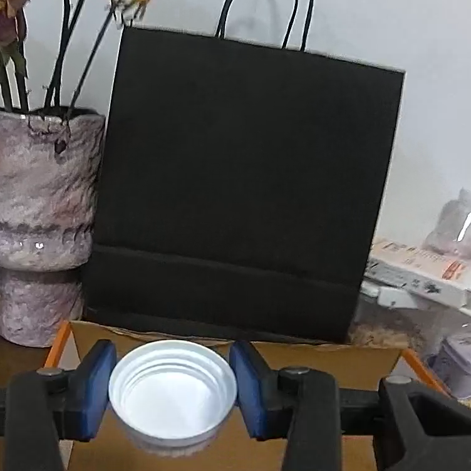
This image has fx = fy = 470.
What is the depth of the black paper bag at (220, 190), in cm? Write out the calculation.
Physical span ≈ 25.2 cm
Edges: (101, 171), (377, 215)
Span in pixels = √((377 - 101)² + (215 - 171)²) = 279 px
Distance from the camera = focal length × physical span / span in pixels = 470 × 25.2 / 279 = 42.5 cm
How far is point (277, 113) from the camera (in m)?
0.387
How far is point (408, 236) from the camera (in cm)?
52.1
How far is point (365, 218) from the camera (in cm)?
39.6
